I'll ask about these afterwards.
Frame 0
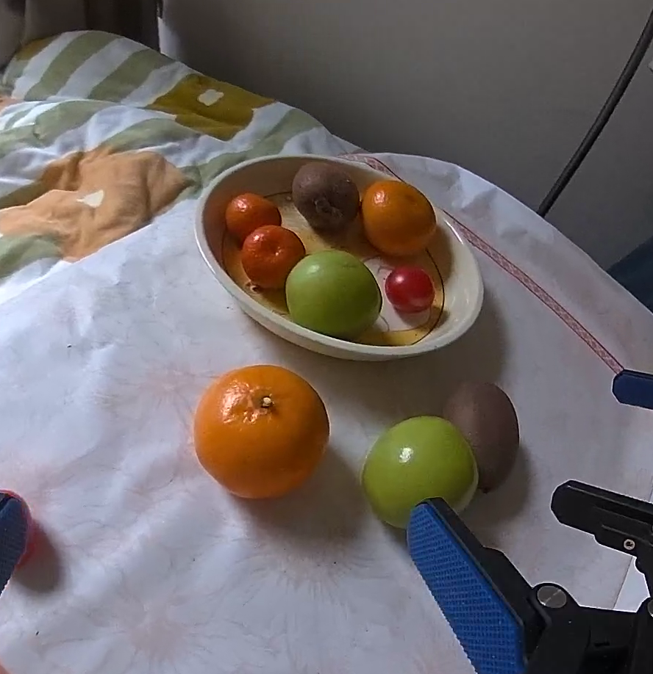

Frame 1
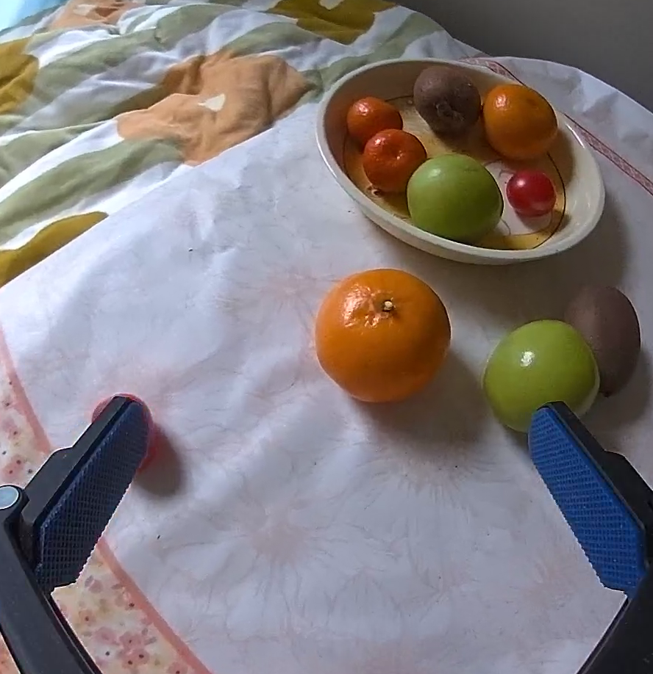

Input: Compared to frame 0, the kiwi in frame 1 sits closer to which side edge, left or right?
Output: right
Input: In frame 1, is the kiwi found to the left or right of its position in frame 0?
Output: right
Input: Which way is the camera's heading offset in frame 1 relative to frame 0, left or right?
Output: left
